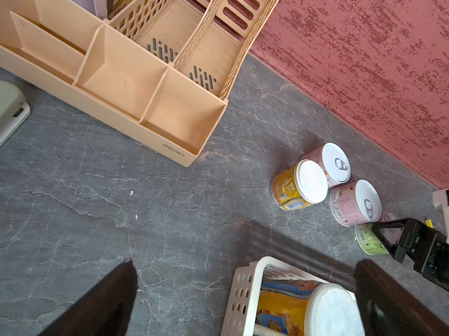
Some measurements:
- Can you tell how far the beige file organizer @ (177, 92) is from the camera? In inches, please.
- 12 in
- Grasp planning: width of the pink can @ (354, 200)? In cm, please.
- 10 cm
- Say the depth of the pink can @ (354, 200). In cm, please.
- 42 cm
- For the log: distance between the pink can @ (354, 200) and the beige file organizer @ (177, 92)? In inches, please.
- 14 in
